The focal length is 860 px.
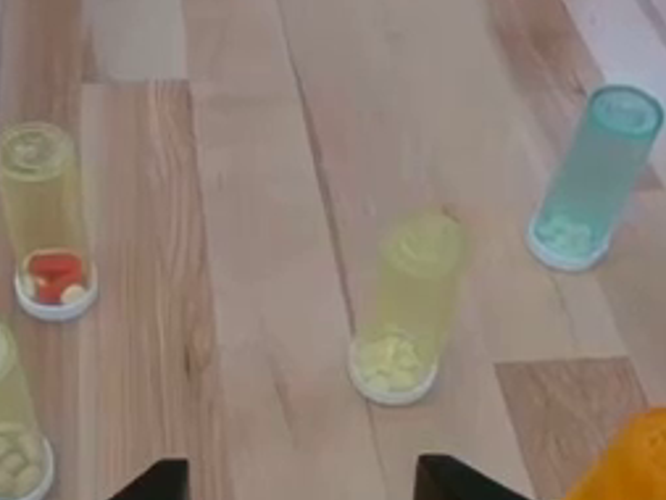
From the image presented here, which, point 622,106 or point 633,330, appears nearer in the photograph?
point 622,106

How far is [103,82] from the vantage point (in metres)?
0.345

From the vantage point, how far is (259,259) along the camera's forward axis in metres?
0.294

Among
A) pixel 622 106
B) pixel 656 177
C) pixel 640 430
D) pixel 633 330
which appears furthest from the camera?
pixel 656 177

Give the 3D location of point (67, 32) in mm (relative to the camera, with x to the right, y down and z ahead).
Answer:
(-113, -92, 363)

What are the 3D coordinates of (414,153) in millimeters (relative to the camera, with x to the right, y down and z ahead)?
(30, -36, 341)

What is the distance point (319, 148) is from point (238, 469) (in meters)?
0.141

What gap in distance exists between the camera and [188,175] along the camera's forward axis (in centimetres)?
31.7

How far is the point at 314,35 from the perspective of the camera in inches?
15.06

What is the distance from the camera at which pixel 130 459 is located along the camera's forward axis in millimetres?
236

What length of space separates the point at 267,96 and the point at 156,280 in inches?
4.17

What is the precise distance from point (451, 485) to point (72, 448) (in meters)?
0.169

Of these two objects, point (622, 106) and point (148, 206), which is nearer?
point (622, 106)

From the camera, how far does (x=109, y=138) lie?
1.063 feet

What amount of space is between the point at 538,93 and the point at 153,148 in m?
0.163

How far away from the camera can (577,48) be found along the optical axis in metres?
0.401

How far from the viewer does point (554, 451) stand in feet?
0.849

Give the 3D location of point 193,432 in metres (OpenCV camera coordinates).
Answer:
(-0.041, 0.054, 0.245)

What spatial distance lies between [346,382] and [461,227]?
83mm

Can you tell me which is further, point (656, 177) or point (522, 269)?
point (656, 177)

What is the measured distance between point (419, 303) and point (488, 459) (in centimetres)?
5.8

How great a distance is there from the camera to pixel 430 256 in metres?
0.225

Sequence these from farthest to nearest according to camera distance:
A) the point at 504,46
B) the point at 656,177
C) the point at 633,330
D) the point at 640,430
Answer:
the point at 504,46
the point at 656,177
the point at 633,330
the point at 640,430
